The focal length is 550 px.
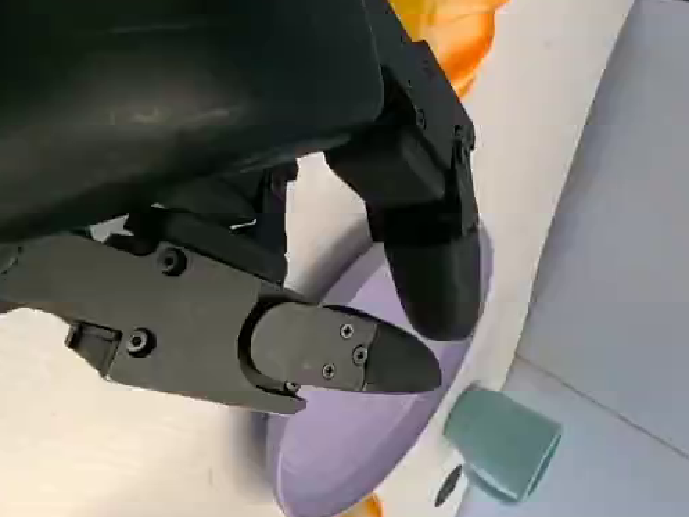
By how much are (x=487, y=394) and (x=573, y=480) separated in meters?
0.191

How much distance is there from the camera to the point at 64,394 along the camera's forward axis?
17.8 cm

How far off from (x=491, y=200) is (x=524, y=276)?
0.192 m

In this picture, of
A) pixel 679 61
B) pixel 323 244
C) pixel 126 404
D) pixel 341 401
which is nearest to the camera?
pixel 126 404

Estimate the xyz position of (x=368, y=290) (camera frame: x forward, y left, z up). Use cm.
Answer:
(28.6, -1.3, -1.7)

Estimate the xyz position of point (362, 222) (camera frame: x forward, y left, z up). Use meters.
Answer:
(0.268, -0.009, 0.018)

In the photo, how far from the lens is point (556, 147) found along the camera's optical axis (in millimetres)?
457

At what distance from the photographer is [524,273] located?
1.776 ft

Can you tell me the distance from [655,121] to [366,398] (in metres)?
0.361

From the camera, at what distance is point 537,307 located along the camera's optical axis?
594 millimetres

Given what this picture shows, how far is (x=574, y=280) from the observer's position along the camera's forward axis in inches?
21.90

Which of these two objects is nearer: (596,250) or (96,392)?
(96,392)

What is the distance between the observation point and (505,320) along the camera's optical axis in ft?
1.807

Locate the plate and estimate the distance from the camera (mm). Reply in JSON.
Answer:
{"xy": [343, 444], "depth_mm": 351}

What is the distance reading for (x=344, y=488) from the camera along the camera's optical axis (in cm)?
34.9

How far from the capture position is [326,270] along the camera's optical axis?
10.25 inches

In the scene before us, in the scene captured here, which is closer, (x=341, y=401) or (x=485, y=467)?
(x=341, y=401)

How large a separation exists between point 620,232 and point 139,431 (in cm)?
46.8
